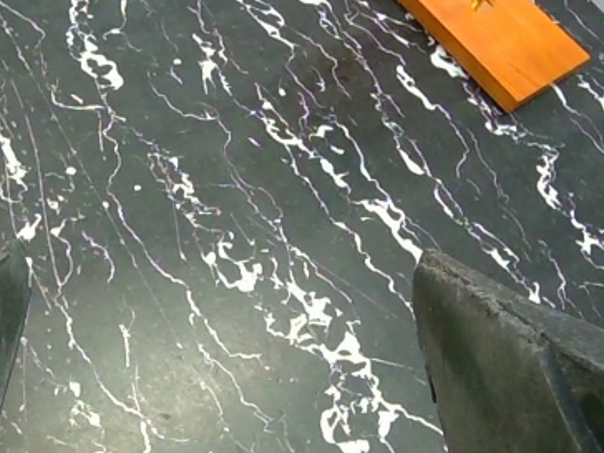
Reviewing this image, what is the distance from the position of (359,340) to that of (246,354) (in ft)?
0.266

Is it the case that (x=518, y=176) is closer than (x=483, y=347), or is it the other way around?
(x=483, y=347)

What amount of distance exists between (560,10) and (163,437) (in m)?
0.594

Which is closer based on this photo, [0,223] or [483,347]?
[483,347]

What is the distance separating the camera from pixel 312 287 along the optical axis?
468 mm

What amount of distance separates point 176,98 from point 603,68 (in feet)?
1.452

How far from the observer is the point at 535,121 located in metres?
0.616

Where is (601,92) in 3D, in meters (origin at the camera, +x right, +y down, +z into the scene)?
(0.292, -0.133, 0.664)

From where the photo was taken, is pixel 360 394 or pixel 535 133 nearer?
pixel 360 394

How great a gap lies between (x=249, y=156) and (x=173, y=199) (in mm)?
73

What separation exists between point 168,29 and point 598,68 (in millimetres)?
434

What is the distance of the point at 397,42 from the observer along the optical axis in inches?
24.08

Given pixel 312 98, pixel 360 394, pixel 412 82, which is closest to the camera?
pixel 360 394

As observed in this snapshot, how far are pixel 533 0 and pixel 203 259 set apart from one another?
1.576 feet

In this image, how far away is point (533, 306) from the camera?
0.367ft

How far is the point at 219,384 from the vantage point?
16.38 inches

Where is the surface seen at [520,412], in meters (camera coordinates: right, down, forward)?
(0.031, 0.027, 0.100)

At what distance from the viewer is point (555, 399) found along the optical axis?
0.294 feet

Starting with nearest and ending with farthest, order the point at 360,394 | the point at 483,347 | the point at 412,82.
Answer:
1. the point at 483,347
2. the point at 360,394
3. the point at 412,82

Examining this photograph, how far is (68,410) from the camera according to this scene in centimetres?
38.0

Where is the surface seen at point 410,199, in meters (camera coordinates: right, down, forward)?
(0.085, -0.022, 0.530)

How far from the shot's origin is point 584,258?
558 millimetres

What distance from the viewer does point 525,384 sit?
98 mm
